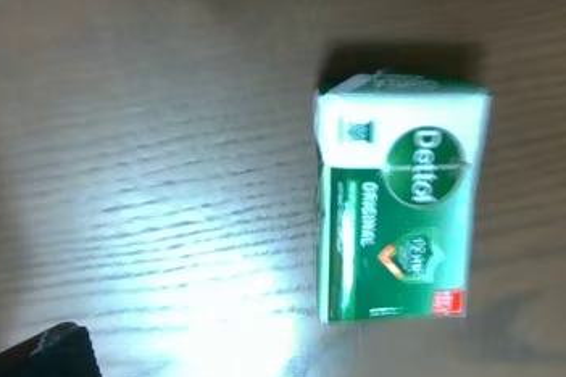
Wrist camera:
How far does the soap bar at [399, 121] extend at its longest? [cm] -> 8.8 cm
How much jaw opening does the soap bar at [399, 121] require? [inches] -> 2.1 in
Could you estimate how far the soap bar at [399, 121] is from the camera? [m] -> 0.170 m
